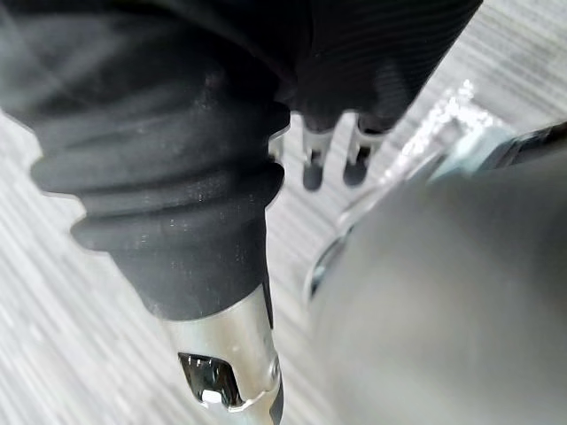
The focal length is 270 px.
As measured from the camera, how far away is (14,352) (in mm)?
1032

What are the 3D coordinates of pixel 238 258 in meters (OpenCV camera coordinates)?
(-0.010, 0.009, 0.070)

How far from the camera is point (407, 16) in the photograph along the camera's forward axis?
0.211ft

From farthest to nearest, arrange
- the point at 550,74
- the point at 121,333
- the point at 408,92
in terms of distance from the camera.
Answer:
the point at 121,333 → the point at 550,74 → the point at 408,92

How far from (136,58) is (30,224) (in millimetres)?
1210

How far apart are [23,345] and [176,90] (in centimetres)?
144.2

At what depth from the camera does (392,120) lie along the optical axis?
0.13m

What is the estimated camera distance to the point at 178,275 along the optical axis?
0.07 metres

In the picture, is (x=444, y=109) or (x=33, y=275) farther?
(x=33, y=275)

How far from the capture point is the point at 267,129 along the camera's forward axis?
64mm

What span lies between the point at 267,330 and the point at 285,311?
0.59 meters

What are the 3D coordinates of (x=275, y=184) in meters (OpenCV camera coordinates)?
(0.000, -0.010, 0.069)

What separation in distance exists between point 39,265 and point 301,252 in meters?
0.94

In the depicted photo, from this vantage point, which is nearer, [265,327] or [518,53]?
[265,327]

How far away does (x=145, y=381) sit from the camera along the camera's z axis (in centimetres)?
82.4

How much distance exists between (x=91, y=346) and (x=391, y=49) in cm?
113.0

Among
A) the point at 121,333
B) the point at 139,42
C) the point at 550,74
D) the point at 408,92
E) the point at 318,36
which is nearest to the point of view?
the point at 139,42

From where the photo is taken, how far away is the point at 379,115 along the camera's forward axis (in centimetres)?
11.1

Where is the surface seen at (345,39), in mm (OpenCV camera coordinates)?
(18, -47, 68)

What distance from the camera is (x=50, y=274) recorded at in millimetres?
912

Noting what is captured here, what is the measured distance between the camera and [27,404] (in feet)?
3.44

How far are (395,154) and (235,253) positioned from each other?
571 millimetres
